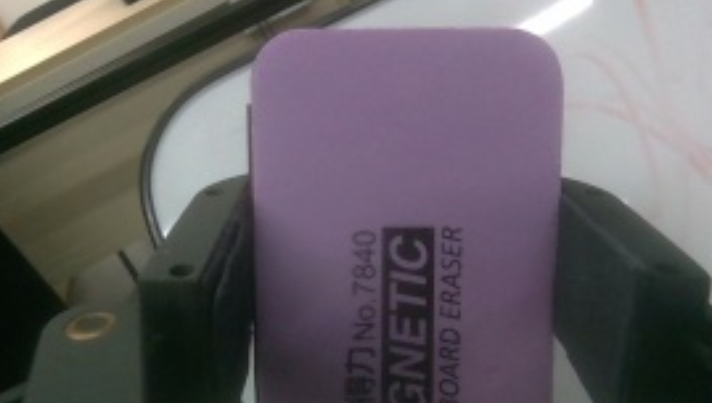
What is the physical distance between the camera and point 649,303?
68 mm

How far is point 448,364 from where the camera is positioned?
0.086 m

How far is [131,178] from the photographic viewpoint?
52.60 inches

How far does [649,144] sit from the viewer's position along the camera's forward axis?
15.3 cm

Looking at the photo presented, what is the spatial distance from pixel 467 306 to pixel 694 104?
10.8cm

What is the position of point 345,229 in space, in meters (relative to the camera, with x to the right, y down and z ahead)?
(-0.002, 0.004, 0.086)

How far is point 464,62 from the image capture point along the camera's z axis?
84 mm

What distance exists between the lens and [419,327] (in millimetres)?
86

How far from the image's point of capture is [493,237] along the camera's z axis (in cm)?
8.6

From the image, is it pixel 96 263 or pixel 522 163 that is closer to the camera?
pixel 522 163

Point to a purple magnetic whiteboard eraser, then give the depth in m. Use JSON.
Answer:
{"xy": [406, 263], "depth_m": 0.086}

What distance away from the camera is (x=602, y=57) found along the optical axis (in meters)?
0.155

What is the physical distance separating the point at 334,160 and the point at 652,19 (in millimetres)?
117

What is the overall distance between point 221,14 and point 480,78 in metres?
1.228

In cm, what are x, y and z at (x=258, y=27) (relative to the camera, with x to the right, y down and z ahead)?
(-21.6, -38.3, 125.0)

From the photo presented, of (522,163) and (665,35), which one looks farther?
(665,35)

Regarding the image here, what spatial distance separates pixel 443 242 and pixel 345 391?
0.087ft
